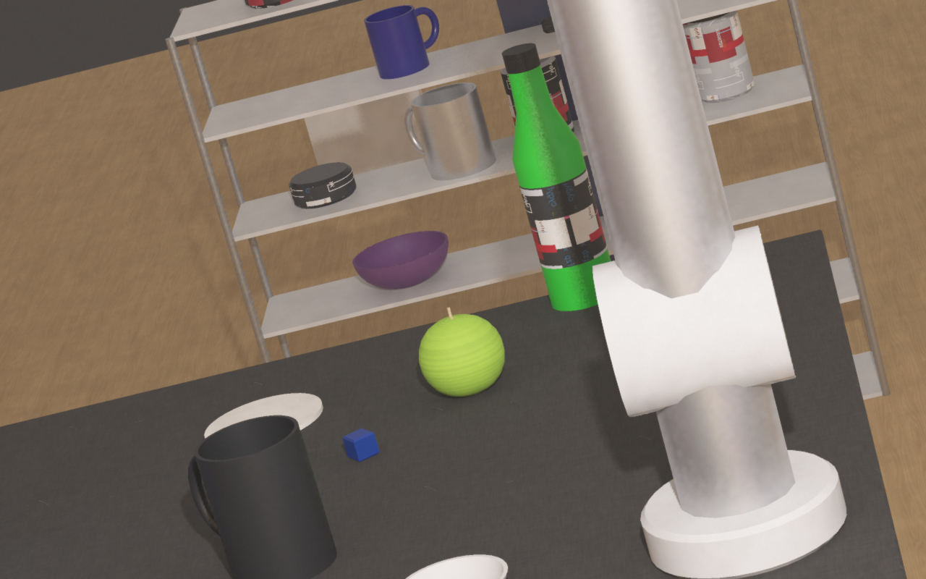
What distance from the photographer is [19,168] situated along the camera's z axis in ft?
21.593

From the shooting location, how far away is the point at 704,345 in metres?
2.129

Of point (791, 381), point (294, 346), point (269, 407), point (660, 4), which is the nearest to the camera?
point (660, 4)

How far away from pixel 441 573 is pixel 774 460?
0.261 meters

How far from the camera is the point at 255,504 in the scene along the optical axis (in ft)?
7.685

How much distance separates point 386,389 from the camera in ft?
8.910

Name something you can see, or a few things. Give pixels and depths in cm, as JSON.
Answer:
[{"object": "mug", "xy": [262, 499], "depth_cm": 234.2}, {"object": "bottle", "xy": [554, 187], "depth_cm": 274.2}]

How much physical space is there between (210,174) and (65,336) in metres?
1.342

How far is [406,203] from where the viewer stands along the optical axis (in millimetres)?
5610

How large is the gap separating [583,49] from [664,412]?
263mm

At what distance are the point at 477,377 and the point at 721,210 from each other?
0.522 meters

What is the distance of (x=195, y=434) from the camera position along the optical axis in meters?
2.734

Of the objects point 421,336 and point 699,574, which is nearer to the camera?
point 699,574

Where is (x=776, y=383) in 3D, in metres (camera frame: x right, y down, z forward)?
(0.244, 0.073, 2.489)

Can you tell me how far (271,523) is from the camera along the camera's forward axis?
2348 millimetres

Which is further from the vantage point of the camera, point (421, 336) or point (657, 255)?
point (421, 336)

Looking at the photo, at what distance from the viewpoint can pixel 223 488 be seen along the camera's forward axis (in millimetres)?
2345

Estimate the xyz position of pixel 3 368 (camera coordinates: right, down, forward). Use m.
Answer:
(-0.764, 0.132, 5.318)
